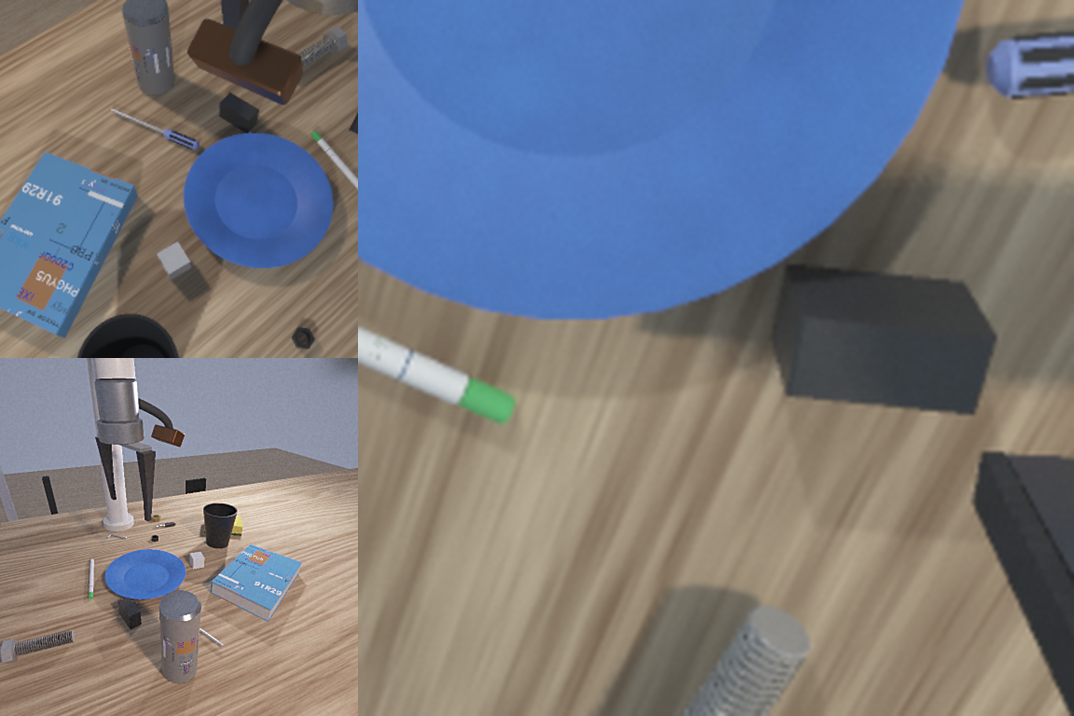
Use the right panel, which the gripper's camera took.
Q1. In three-dimensional space, how far apart are the spot at pixel (935,134) and the block located at (881,340)? Round it. Write numbers in words.
A1. five centimetres

Q2. I want to know how far the spot at pixel (1072,86) is from the camera. Round it. Write numbers in words.
A2. twenty-eight centimetres

Q3. Depth-wise, which is further back, the spot at pixel (557,537) or the block located at (881,340)?
A3. the spot at pixel (557,537)

Q4. What is the distance between the camera and the spot at pixel (935,134)? Round it. Write numbers in words.
A4. twenty-nine centimetres

Q5. How far does the camera sit from the spot at pixel (676,217)? Round it. Write numbers in words.
A5. twenty-nine centimetres

Q6. How far is the spot at pixel (976,86) from where the picture was taken? Round it. Write numbers in words.
A6. twenty-nine centimetres

